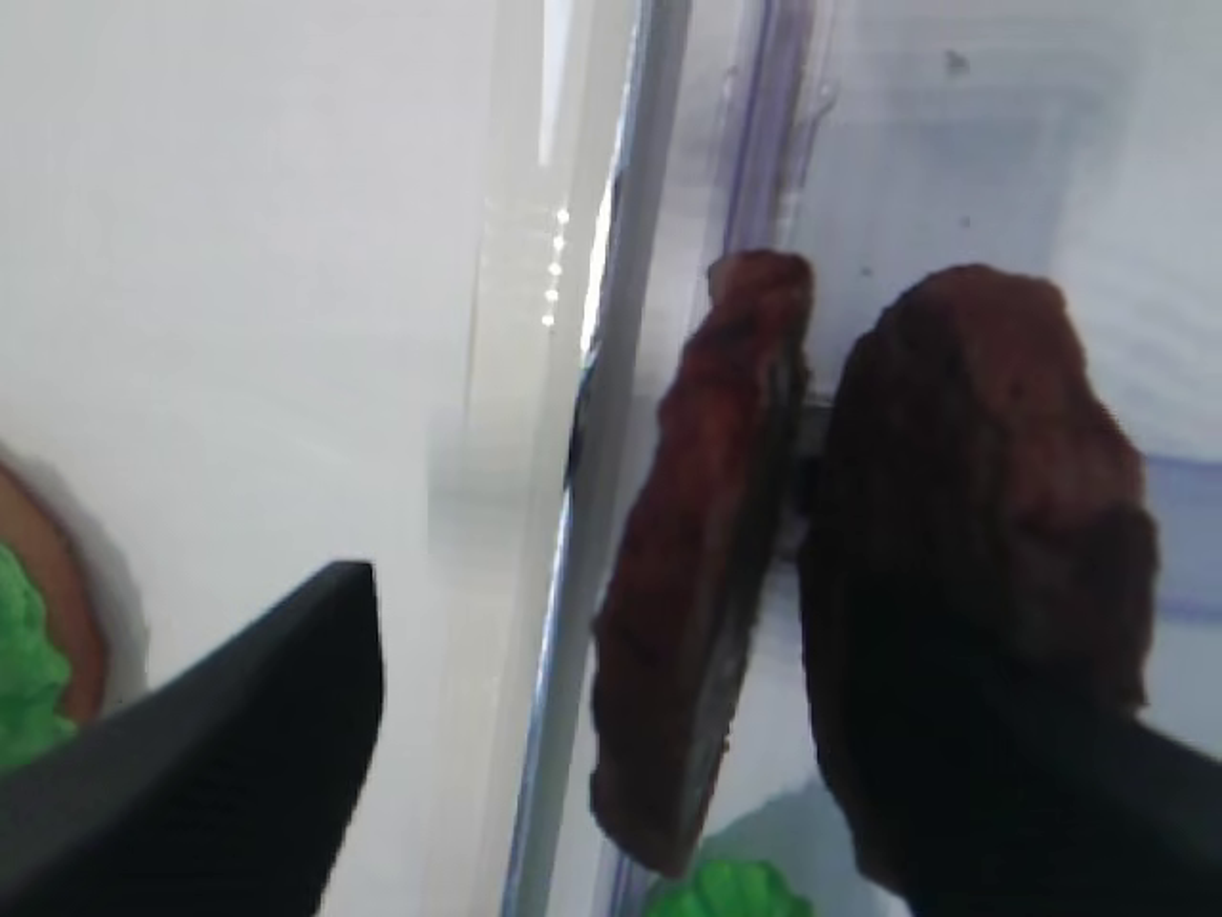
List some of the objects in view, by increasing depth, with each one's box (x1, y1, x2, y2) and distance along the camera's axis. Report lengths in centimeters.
1. reddish-brown meat piece: [592, 252, 813, 875]; 10.0 cm
2. reddish-brown meat piece: [800, 267, 1157, 881]; 10.6 cm
3. clear plastic container: [601, 0, 1222, 917]; 17.9 cm
4. green plastic vegetable: [0, 544, 76, 774]; 17.9 cm

